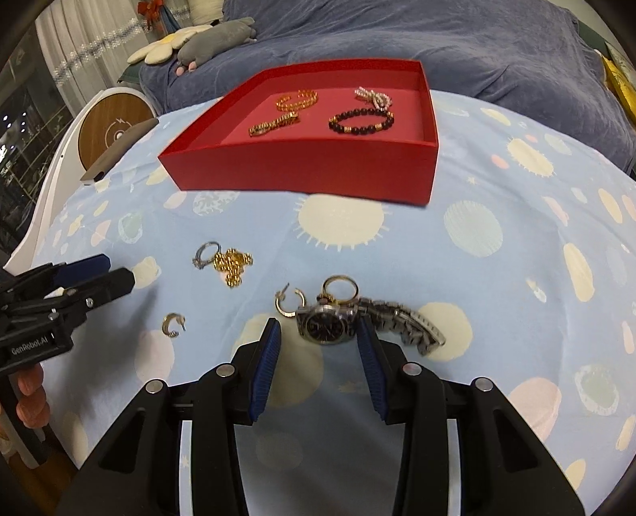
For my depth test, please say which of the surface at 522,168 and the surface at 336,443 is the farther object.
Answer:
The surface at 522,168.
Distance between the surface at 336,443 and the surface at 180,347 please
Answer:
About 109 millimetres.
How far does the camera sit from the surface at 347,446?
Answer:
About 92 millimetres.
How distant is the surface at 347,446 from the surface at 478,145?
Answer:
About 267 millimetres.
Depth of the surface at 150,320 from the viewer?
Answer:
About 148 millimetres.
